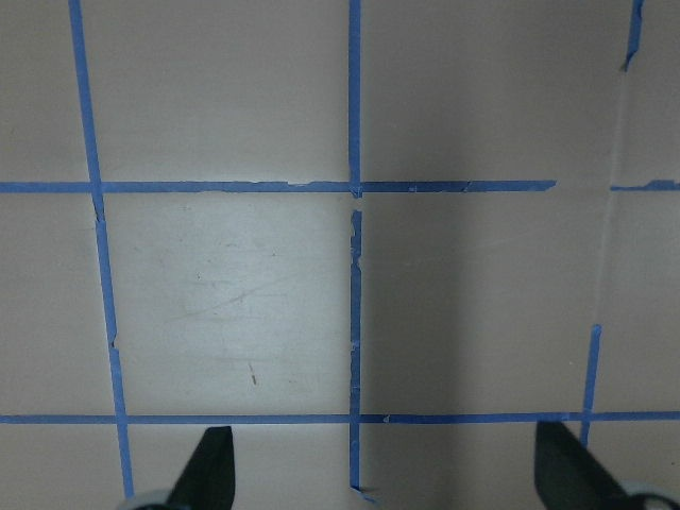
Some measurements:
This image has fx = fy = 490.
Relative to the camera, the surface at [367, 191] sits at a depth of 46.0 cm.
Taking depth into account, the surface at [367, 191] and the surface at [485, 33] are 17.1 cm apart.
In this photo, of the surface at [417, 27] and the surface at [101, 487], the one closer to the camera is the surface at [417, 27].
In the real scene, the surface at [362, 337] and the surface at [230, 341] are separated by 13.3 cm, point to point.
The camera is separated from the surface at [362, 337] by 49.3 cm.
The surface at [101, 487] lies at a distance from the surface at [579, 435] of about 51.3 cm.
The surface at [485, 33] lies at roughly 43.0 cm from the camera.
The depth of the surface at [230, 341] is 49.3 cm.
